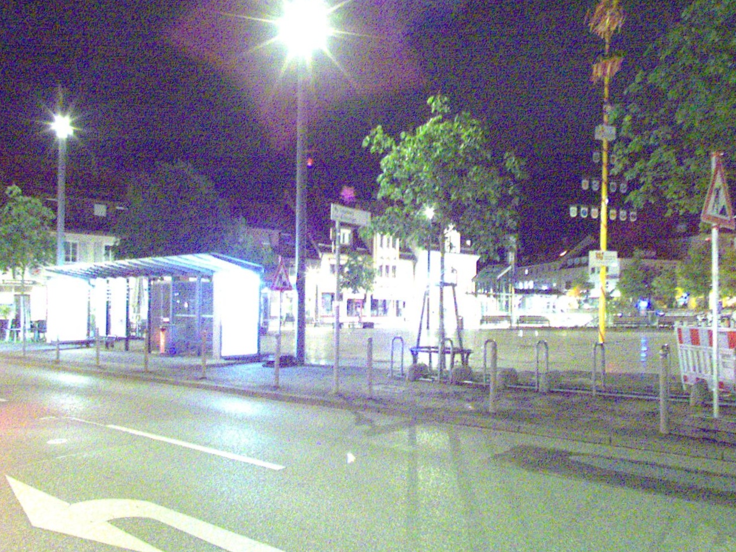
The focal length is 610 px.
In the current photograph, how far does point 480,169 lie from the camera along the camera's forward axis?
11928 millimetres

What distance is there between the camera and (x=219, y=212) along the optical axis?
33.6 m

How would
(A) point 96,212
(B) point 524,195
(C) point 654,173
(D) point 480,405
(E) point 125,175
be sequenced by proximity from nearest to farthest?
(D) point 480,405 → (C) point 654,173 → (B) point 524,195 → (A) point 96,212 → (E) point 125,175

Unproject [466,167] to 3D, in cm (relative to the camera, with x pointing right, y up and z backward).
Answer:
(191, 209, -1235)

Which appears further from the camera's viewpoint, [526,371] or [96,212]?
[96,212]

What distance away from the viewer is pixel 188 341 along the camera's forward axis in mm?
17795

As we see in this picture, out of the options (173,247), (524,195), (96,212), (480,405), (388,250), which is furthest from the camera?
(388,250)

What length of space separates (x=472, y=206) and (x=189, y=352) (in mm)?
10017

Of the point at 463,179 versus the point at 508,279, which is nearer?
the point at 463,179

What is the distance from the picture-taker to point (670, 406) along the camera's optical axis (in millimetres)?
8556

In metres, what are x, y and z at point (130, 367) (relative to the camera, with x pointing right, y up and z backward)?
(-5.72, -2.13, -14.04)

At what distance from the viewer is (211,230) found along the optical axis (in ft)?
105

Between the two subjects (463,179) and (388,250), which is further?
(388,250)

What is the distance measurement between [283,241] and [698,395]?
146ft

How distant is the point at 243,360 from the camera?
14.5 metres

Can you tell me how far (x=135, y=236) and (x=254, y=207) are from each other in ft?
73.9

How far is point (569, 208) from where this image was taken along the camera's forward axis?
23.6 meters

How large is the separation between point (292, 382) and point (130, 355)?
8.34 meters

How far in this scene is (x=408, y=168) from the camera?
11.3 metres

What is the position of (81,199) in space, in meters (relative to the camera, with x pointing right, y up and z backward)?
(-19.32, 4.98, -39.27)

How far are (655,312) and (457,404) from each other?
38.1m

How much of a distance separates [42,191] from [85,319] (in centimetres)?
2264

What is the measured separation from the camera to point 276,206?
5545 cm
